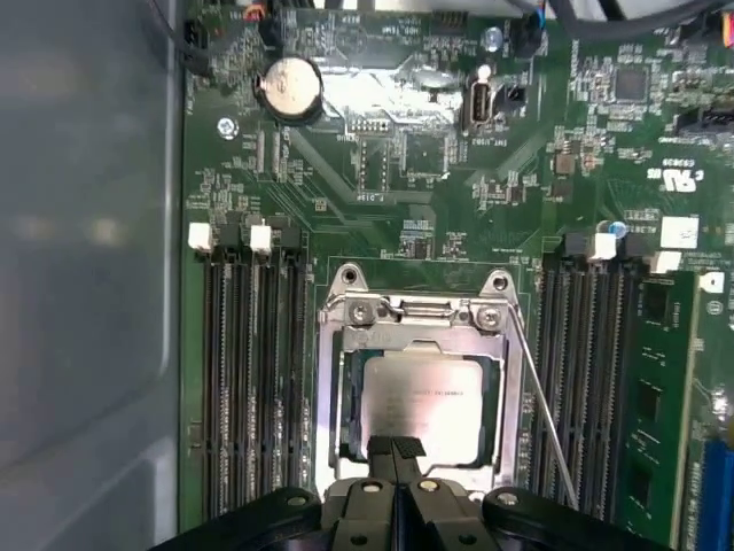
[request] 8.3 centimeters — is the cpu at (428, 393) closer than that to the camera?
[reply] no
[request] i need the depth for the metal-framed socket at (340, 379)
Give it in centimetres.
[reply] ~17.0 centimeters
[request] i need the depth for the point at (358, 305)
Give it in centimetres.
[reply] ~16.6 centimeters
